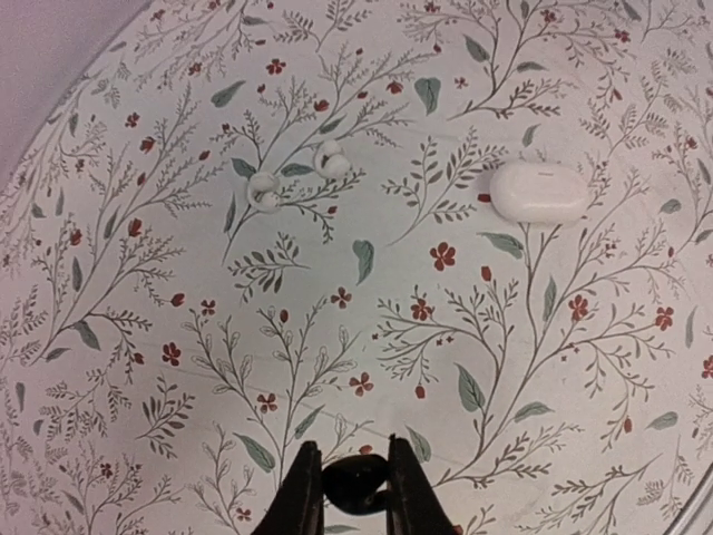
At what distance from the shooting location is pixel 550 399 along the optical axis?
0.20 m

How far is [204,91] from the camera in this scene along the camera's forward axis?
0.28 meters

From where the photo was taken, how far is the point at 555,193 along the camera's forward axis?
0.21 m

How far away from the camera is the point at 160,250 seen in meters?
0.26

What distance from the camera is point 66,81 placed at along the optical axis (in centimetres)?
32.4

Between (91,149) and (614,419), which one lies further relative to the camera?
(91,149)

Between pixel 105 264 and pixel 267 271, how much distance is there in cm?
14.9

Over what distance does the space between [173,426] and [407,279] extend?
194 mm

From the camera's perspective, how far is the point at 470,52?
10.12 inches

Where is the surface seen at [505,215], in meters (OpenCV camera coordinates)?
(0.095, -0.029, 0.223)

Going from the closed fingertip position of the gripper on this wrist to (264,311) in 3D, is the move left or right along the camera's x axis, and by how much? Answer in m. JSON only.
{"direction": "left", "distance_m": 0.058}

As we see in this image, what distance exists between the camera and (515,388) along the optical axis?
21.0cm

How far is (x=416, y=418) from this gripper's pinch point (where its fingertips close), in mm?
134

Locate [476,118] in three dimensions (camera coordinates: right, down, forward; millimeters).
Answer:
(87, -101, 246)

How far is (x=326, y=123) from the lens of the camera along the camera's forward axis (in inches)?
10.24

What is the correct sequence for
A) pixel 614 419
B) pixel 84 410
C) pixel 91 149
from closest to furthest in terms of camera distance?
pixel 614 419, pixel 84 410, pixel 91 149

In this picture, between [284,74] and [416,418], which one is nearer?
[416,418]

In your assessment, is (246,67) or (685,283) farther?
(246,67)

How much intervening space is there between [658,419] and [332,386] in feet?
0.75

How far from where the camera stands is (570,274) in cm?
21.8

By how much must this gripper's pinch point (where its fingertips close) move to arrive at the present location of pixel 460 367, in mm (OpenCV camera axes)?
(64, 11, 124)

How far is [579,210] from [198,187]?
26.4cm

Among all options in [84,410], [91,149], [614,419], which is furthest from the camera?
[91,149]

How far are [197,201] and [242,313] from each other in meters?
0.09

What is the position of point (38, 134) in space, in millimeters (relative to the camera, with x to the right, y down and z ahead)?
(-363, -148, 317)

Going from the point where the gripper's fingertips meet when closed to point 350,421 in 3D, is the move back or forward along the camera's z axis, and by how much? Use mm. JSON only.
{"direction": "forward", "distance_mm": 127}

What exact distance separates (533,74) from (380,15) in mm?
135
